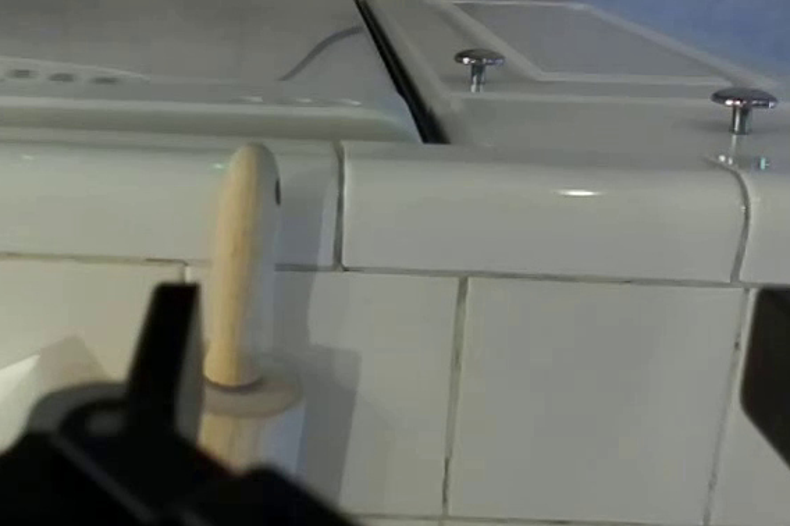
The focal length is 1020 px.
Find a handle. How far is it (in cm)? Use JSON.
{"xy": [245, 246], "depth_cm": 36.8}
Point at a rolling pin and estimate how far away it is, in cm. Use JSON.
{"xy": [251, 427], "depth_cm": 36.9}
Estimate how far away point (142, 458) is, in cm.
10.9
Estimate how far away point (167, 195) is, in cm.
39.8
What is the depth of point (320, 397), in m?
0.423
